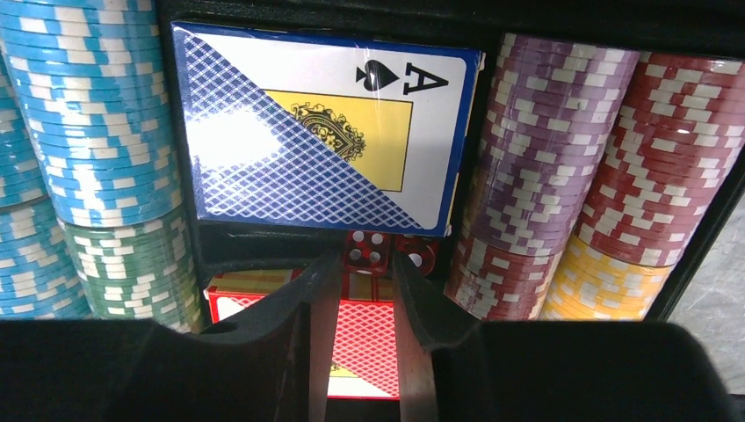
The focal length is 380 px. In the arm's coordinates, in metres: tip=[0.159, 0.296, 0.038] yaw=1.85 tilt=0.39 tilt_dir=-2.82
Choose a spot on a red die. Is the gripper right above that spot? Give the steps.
Red die: pixel (366, 246)
Going straight down, the gripper lands at: (365, 249)
Gap right in the image ≈ 0.001 m
Gap up in the image ≈ 0.002 m
Image right, in the arm's axes = (cos(yaw), sin(yaw)) = (cos(1.85), sin(1.85)) = (-0.276, 0.961)
Image up, in the arm's axes = (-sin(yaw), cos(yaw)) = (-0.961, -0.276)
Move = gap right · image right + gap up · image up = 0.001 · (-0.276, 0.961) + 0.002 · (-0.961, -0.276) = (-0.002, 0.000) m
Target = tip + move = (0.159, 0.296) + (-0.002, 0.000) = (0.157, 0.296) m
Distance to move = √((-0.002)² + 0.000²) = 0.002 m
Lined up (within 0.02 m)? 0.002 < 0.02, so yes
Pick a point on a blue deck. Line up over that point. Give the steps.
Blue deck: pixel (308, 132)
Going straight down, the gripper lands at: (365, 249)
Gap right in the image ≈ -0.016 m
Gap up in the image ≈ 0.052 m
Image right, in the arm's axes = (cos(yaw), sin(yaw)) = (cos(1.85), sin(1.85)) = (-0.276, 0.961)
Image up, in the arm's axes = (-sin(yaw), cos(yaw)) = (-0.961, -0.276)
Move = gap right · image right + gap up · image up = -0.016 · (-0.276, 0.961) + 0.052 · (-0.961, -0.276) = (-0.046, -0.030) m
Target = tip + move = (0.159, 0.296) + (-0.046, -0.030) = (0.113, 0.266) m
Distance to move = √((-0.046)² + (-0.030)²) = 0.055 m
Lined up before the move (within 0.02 m)? 0.055 ≥ 0.02, so no
